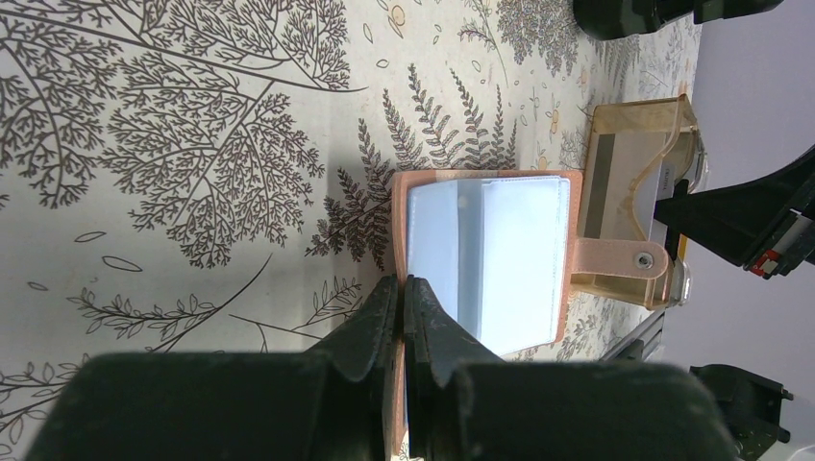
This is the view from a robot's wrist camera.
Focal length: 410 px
From the fingertips, the distance to the open card holder located at x=485, y=259 comes to 64 mm.
